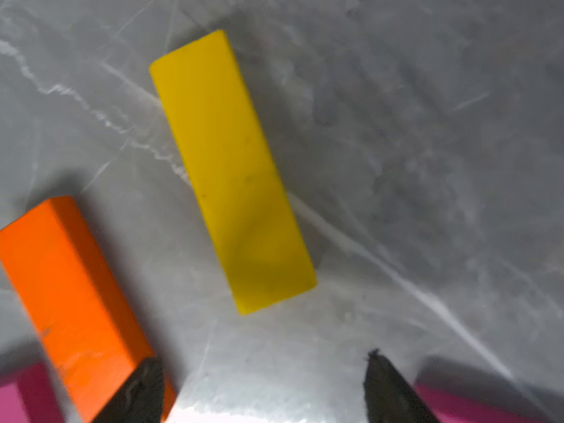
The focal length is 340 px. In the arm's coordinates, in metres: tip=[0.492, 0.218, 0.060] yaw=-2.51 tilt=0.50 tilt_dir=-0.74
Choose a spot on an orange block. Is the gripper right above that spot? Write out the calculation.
Orange block: at (74, 302)
Where the gripper would land: (262, 322)
Offset right in the image ≈ -0.072 m
Offset up in the image ≈ 0.009 m
Image right, in the arm's axes = (cos(yaw), sin(yaw)) = (cos(-2.51), sin(-2.51)) = (-0.807, -0.590)
Image up, in the arm's axes = (-sin(yaw), cos(yaw)) = (0.590, -0.807)
Move = offset right × image right + offset up × image up = -0.072 × (-0.807, -0.590) + 0.009 × (0.590, -0.807) = (0.063, 0.035) m
New position = tip + move = (0.492, 0.218) + (0.063, 0.035) = (0.555, 0.253) m
Length of the move = √(0.063² + 0.035²) = 0.072 m
Lined up (within 0.02 m)? 0.072 ≥ 0.02, so no
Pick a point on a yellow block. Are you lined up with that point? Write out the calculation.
Yellow block: at (231, 171)
Where the gripper would land: (262, 322)
Offset right in the image ≈ -0.011 m
Offset up in the image ≈ 0.055 m
Image right, in the arm's axes = (cos(yaw), sin(yaw)) = (cos(-2.51), sin(-2.51)) = (-0.807, -0.590)
Image up, in the arm's axes = (-sin(yaw), cos(yaw)) = (0.590, -0.807)
Move = offset right × image right + offset up × image up = -0.011 × (-0.807, -0.590) + 0.055 × (0.590, -0.807) = (0.041, -0.038) m
New position = tip + move = (0.492, 0.218) + (0.041, -0.038) = (0.533, 0.180) m
Length of the move = √(0.041² + (-0.038)²) = 0.056 m
Lined up (within 0.02 m)? 0.056 ≥ 0.02, so no
